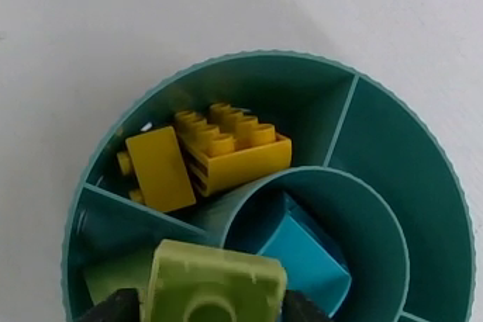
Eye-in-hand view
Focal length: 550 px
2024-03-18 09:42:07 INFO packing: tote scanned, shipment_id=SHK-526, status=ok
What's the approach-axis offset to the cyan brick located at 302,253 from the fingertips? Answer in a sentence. In the gripper's forward direction, the gap from the tips to the cyan brick located at 302,253 measures 27 mm.
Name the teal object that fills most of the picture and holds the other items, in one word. Container
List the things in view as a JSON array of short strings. ["round teal divided container", "yellow studded brick", "second yellow brick", "blue block", "green block close to the camera", "green block in a compartment", "dark gripper tips", "pale surface"]
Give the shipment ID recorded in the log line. SHK-526
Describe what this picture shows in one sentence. A round teal container with divided compartments sits on a pale surface, holding yellow, blue and green blocks, with another green block close to the camera at the bottom.
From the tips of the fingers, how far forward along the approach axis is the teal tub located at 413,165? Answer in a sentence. Looking down the gripper's axis, the fingertips are behind the teal tub located at 413,165 by 77 mm.
